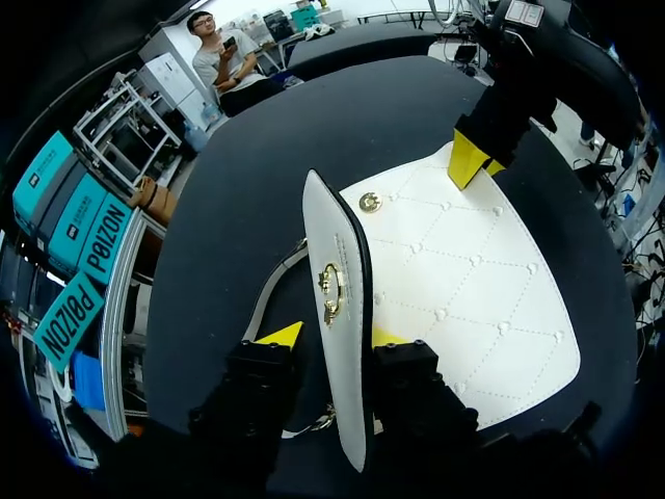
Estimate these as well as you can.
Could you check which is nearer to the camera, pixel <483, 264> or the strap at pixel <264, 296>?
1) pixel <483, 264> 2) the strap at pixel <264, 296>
1)
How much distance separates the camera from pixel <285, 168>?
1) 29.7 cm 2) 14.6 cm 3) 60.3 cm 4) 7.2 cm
1)
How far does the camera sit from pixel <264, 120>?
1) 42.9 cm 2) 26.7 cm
1)
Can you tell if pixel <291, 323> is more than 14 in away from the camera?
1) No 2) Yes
1)
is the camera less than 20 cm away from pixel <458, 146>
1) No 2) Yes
2)
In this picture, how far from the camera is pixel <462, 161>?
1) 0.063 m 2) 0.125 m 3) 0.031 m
2)
